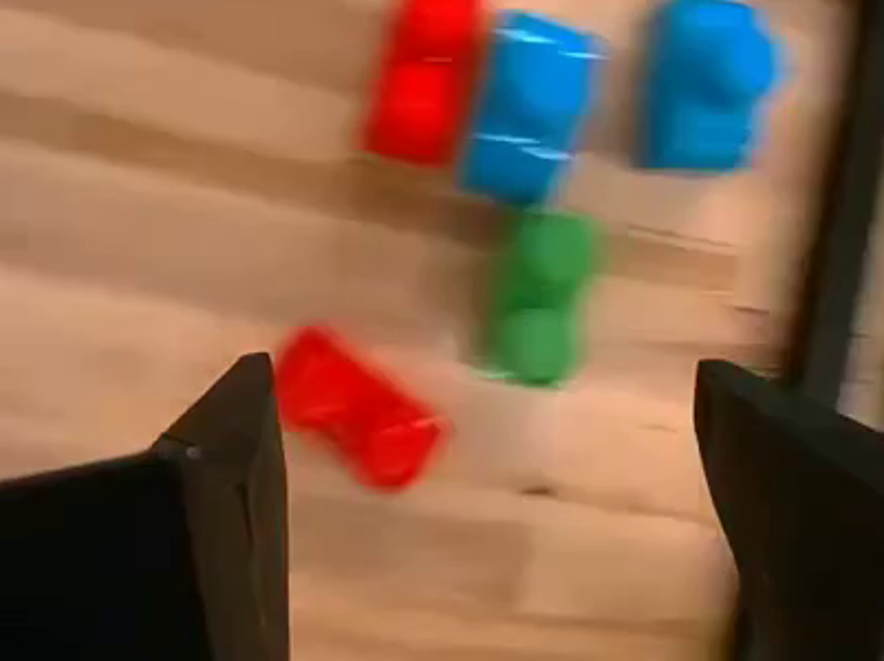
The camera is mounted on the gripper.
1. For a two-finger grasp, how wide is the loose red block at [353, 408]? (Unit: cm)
About 3.1cm.
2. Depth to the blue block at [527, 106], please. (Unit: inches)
About 8.8in.
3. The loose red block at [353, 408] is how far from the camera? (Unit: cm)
About 24.2cm.
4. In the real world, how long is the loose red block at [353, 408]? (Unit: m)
About 0.064m.
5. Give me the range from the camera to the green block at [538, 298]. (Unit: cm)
About 24.3cm.
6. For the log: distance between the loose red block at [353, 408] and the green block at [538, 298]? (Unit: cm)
About 7.3cm.
